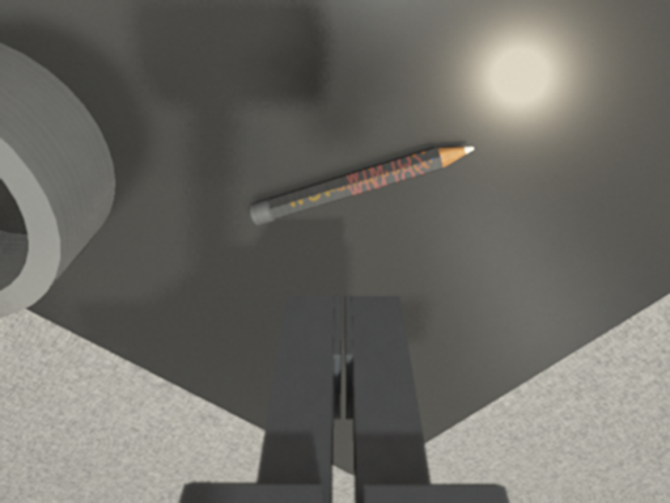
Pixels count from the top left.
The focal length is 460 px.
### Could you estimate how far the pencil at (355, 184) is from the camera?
7.5 in.

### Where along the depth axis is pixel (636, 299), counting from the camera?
9.3 in.

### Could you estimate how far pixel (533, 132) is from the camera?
7.4 in.

